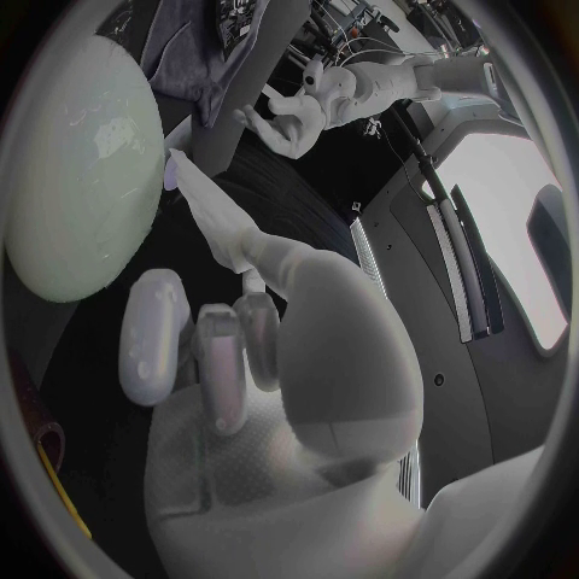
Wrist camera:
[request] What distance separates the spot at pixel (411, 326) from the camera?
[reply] 1171 mm
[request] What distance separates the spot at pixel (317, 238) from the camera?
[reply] 1612 mm
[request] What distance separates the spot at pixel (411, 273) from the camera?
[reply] 1339 mm
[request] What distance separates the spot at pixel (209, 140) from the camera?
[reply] 354 mm
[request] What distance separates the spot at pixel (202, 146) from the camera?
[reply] 341 mm
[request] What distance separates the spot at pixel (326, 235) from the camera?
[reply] 1778 mm
